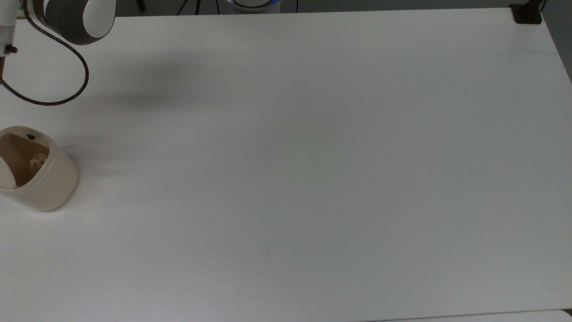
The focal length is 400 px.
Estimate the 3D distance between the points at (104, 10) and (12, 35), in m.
0.14
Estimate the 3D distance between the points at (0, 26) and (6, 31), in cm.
1.2
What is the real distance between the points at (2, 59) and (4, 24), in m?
0.07
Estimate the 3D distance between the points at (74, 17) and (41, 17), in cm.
6.2
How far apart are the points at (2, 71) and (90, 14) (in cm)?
16.8
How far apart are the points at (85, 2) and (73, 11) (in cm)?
2.1
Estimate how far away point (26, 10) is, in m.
0.61
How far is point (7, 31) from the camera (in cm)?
57.5
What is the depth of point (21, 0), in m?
0.60
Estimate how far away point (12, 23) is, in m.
0.58
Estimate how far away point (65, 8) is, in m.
0.57
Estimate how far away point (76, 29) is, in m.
0.59
